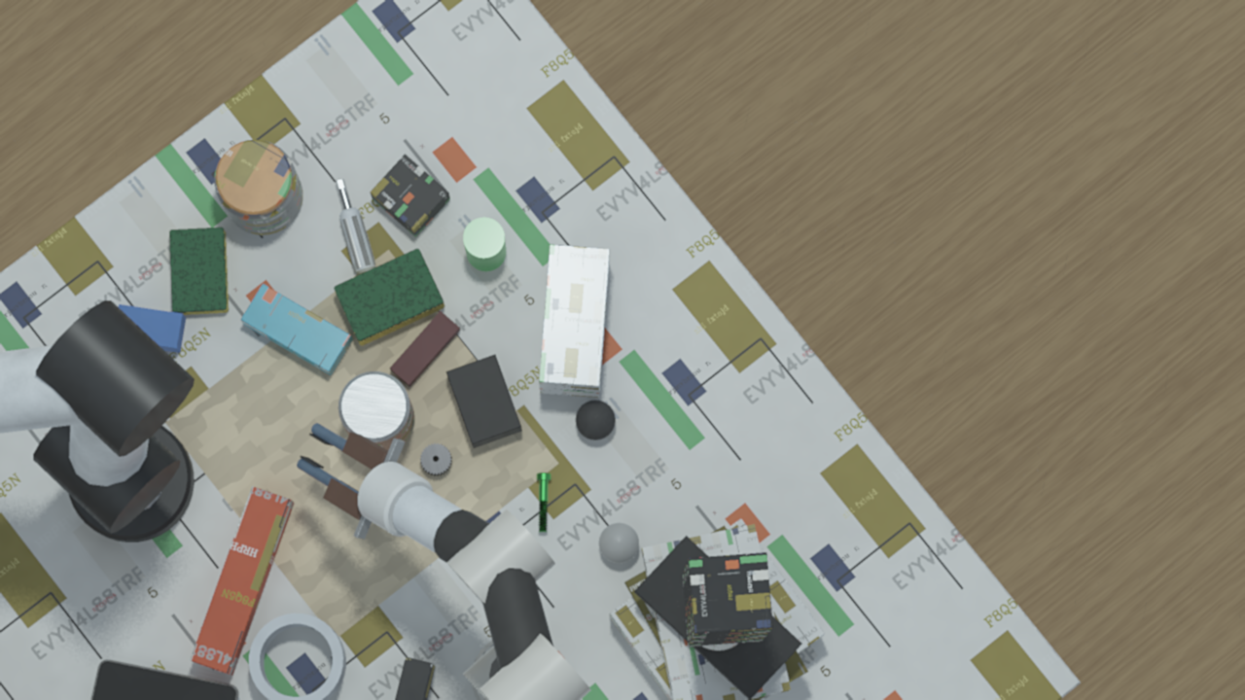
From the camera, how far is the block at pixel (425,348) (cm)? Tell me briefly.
Maybe 353 centimeters.
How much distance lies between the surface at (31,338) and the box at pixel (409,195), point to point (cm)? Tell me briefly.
About 43 centimeters.
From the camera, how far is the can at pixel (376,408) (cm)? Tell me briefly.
The can at pixel (376,408) sits about 343 centimeters away.
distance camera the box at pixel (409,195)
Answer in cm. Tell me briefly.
About 353 centimeters.
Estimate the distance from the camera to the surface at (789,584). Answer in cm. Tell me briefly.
I'd estimate 346 centimeters.
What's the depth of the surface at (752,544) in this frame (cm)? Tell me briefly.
Depth: 342 centimeters.
